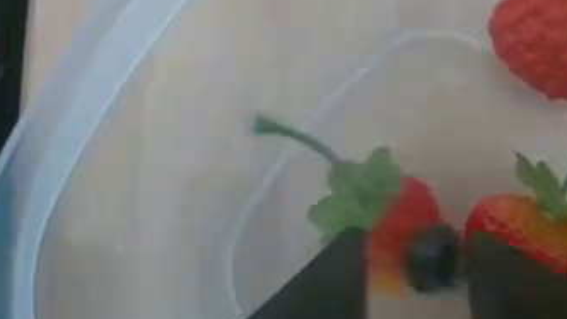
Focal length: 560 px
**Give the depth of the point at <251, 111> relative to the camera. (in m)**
0.168 m.

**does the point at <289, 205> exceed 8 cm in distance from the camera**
yes

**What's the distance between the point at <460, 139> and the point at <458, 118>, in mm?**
The distance is about 6 mm.

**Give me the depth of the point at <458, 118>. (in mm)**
I'd say 143 mm.

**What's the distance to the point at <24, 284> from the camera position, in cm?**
19.4 cm or so.

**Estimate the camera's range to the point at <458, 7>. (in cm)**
Depth: 15.3 cm.

